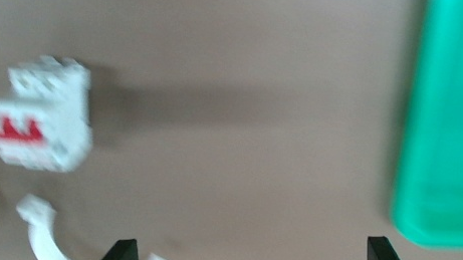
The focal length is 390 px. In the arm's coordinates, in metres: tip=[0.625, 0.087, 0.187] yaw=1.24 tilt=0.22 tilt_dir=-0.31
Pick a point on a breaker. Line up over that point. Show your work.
Breaker: pixel (40, 121)
Going straight down, the gripper lands at: (262, 101)
Error right in the image ~ -0.165 m
Error up in the image ~ 0.005 m (as if seen from straight overhead; perspective puts the point's pixel below the landing spot)
Image right, in the arm's axes = (cos(yaw), sin(yaw)) = (cos(1.24), sin(1.24)) = (0.325, 0.946)
Image up, in the arm's axes = (-sin(yaw), cos(yaw)) = (-0.946, 0.325)
Move = error right * image right + error up * image up = -0.165 * (0.325, 0.946) + 0.005 * (-0.946, 0.325) = (-0.058, -0.154) m
Target = tip + move = (0.625, 0.087) + (-0.058, -0.154) = (0.567, -0.067) m
Distance to move = sqrt((-0.058)**2 + (-0.154)**2) = 0.165 m
Already lined up (within 0.02 m)? 0.165 >= 0.02, so no
